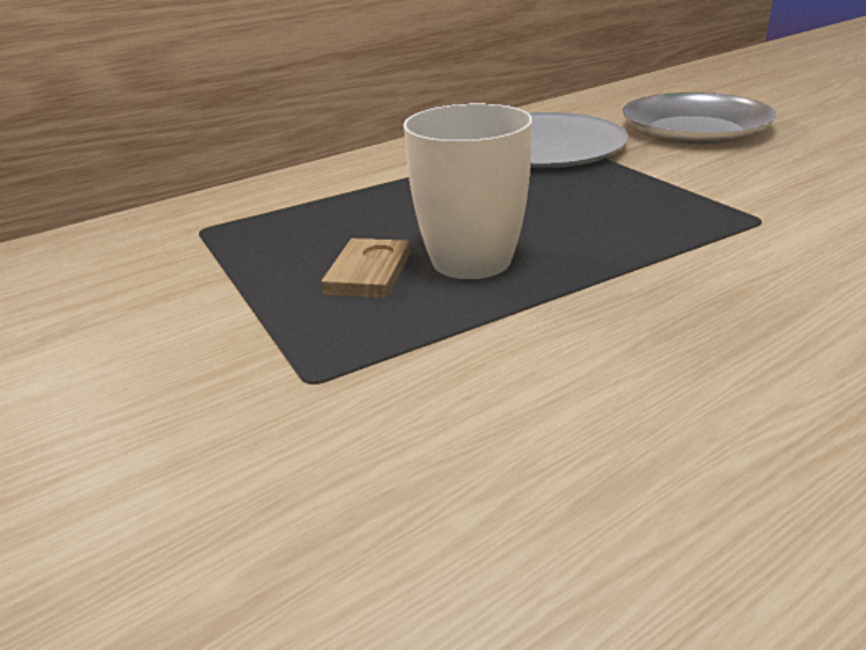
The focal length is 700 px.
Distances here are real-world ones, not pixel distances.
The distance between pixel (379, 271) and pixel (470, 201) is 9 centimeters.
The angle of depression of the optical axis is 32 degrees.
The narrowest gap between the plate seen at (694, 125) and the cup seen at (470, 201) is 28 centimeters.
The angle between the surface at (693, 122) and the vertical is 89 degrees.
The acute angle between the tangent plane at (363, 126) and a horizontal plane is 90 degrees.
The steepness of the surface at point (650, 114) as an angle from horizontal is 26 degrees.
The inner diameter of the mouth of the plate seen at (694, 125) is 16 centimeters.
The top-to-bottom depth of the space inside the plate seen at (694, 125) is 2 centimeters.
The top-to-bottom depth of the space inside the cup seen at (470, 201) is 11 centimeters.
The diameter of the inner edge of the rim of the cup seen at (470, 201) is 9 centimeters.
